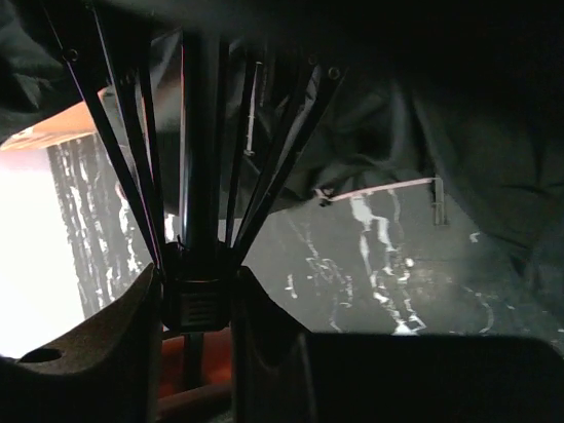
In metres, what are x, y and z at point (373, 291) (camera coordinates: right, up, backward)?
(0.049, -0.043, -0.250)

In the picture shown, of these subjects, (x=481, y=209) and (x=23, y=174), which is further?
(x=23, y=174)

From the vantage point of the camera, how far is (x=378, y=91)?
0.693 ft

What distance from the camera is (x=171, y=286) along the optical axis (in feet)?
0.407

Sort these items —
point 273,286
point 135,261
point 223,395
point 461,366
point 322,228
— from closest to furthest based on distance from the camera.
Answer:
point 461,366
point 223,395
point 322,228
point 273,286
point 135,261

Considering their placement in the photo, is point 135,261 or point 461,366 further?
point 135,261

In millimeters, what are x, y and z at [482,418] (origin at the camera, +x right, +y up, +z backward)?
(14, -14, -32)

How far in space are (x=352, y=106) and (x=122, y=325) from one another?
163 mm

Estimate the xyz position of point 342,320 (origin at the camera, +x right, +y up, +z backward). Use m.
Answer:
(0.035, -0.065, -0.269)

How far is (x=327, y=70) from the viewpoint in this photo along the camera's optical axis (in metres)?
0.118

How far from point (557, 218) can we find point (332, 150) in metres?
0.101

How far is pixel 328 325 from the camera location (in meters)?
0.279

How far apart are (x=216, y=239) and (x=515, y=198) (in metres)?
0.128

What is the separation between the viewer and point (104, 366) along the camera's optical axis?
62 mm

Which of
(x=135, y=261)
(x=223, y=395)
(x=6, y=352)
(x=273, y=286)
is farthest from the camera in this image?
(x=6, y=352)

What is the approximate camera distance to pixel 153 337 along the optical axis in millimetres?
106

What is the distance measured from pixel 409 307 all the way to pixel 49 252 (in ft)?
2.067

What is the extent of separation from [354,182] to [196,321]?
5.54 inches

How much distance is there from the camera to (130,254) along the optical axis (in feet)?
1.605

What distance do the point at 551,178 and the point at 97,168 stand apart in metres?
0.471

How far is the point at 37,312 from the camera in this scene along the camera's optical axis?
0.663 m

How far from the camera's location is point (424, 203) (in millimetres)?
219

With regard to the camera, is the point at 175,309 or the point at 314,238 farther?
the point at 314,238
